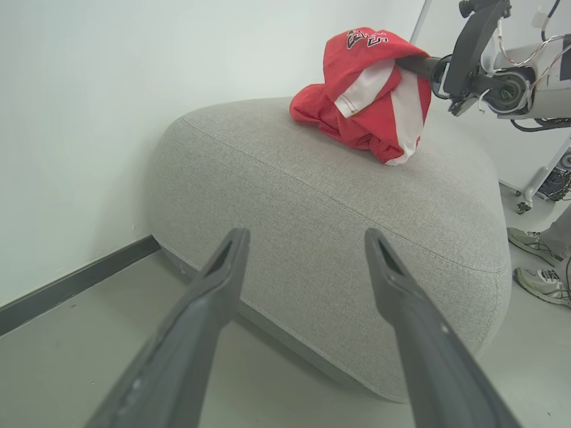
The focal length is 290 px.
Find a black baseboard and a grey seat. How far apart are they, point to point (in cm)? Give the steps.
Black baseboard: at (41, 297), depth ≈ 43.8 cm
Grey seat: at (326, 197), depth ≈ 35.9 cm
Offset across the image ≈ 46.6 cm
Depth offset = 43.8 - 35.9 = 7.9 cm
Total distance = √(offset across the image² + depth offset²) = √(46.6² + 7.9²) = 47.3 cm
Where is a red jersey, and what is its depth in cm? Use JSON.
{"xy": [375, 89], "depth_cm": 35.2}
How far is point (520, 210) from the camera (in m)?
1.53
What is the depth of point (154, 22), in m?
0.38
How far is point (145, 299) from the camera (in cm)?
52.7
